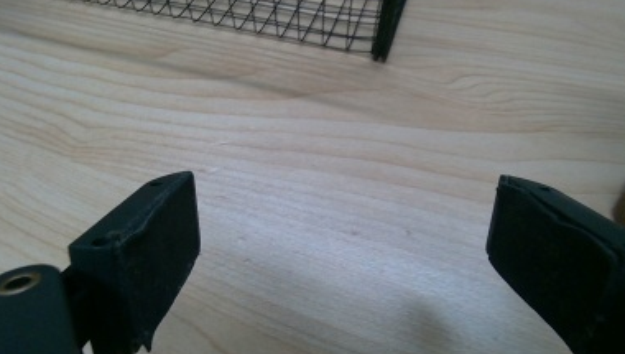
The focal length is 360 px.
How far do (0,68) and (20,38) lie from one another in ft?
0.085

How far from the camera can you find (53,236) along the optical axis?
13.7 cm

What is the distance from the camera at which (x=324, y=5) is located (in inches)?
8.56

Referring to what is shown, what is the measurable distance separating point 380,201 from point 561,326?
7.9 cm

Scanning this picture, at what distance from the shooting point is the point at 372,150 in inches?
6.14

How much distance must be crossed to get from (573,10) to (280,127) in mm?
195

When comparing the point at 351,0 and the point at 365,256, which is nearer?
the point at 365,256

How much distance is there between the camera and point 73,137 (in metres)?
0.164

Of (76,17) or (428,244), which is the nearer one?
(428,244)

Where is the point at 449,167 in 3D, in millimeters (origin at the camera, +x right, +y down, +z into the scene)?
(58, -4, 151)

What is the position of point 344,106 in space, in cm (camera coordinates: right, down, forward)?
(1.5, -3.4, 17.1)

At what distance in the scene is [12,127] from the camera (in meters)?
0.168

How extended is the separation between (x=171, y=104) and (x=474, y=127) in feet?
0.470

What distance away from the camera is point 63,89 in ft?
0.597

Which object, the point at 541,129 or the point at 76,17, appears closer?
the point at 541,129

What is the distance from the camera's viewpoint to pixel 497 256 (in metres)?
0.088

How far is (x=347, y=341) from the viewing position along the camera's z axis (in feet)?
0.374

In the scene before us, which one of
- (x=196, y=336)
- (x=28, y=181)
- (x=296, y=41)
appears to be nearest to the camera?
(x=196, y=336)

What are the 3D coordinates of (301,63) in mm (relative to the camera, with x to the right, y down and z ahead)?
(-6, -60, 189)

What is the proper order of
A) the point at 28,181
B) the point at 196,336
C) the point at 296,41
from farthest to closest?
the point at 296,41 > the point at 28,181 > the point at 196,336

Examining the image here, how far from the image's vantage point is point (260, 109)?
0.561 ft

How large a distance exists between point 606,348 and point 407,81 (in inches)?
5.58

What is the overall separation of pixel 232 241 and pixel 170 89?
9.2cm
